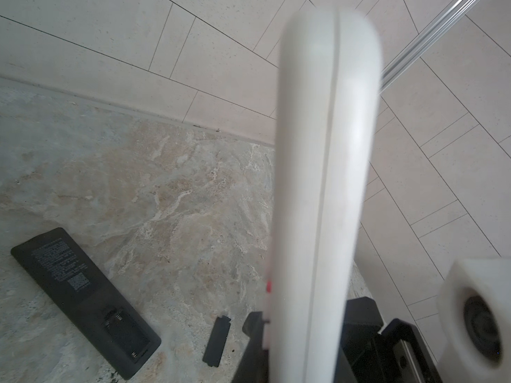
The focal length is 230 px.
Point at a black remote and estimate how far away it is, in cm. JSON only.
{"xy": [72, 291], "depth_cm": 25.1}
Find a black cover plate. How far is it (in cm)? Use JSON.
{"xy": [217, 341], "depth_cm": 32.7}
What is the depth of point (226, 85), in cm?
52.4
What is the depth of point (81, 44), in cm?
35.8
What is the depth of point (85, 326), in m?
0.242
